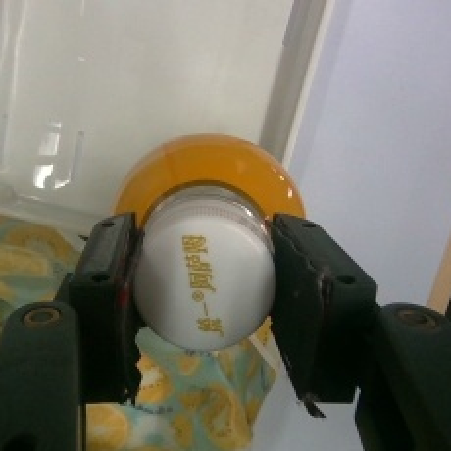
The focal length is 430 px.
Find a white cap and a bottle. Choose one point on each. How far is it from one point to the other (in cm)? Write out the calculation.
White cap: pixel (202, 283), depth ≈ 9.3 cm
Bottle: pixel (206, 191), depth ≈ 11.1 cm
Difference in the image plane ≈ 2.2 cm
Depth difference = 11.1 − 9.3 = 1.8 cm
Distance = √(difference in the image plane² + depth difference²) = √(2.2² + 1.8²) = 2.8 cm
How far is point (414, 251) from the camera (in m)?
0.290
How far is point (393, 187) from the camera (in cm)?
28.1
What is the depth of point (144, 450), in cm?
33.8
